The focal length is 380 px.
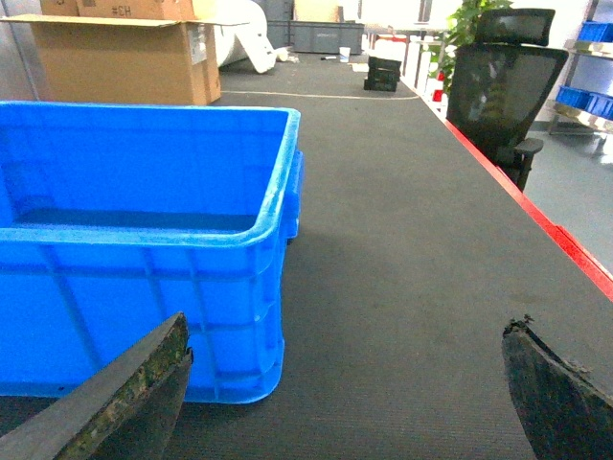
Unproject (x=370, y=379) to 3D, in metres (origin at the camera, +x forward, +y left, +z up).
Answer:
(0.355, -0.052, -0.129)

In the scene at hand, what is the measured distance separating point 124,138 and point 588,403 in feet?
1.873

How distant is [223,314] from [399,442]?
174 mm

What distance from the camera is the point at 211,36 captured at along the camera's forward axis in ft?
4.016

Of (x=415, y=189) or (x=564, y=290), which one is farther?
(x=415, y=189)

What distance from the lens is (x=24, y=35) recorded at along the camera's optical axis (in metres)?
1.202

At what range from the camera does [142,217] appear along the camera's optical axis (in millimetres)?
569

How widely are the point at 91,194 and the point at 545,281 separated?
64.0 centimetres

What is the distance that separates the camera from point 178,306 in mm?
266

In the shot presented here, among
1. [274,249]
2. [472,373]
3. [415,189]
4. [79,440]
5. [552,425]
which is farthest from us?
[415,189]

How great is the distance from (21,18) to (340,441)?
4.245 feet

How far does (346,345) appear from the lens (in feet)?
1.271

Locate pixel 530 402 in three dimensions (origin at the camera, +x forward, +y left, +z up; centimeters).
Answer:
(8.9, -5.0, -3.8)

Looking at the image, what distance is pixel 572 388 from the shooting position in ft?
0.250

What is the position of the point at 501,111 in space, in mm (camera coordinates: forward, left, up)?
(1806, -877, 597)

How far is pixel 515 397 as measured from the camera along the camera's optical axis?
9.6 centimetres

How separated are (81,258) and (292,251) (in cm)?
30.8

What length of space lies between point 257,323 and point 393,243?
12.69 inches

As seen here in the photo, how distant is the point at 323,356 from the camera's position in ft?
1.232

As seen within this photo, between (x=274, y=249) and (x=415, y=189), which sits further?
(x=415, y=189)

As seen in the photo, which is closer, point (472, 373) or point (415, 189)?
point (472, 373)

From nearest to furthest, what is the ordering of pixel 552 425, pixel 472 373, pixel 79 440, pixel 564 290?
pixel 79 440, pixel 552 425, pixel 472 373, pixel 564 290

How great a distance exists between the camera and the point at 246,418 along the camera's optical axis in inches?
12.58
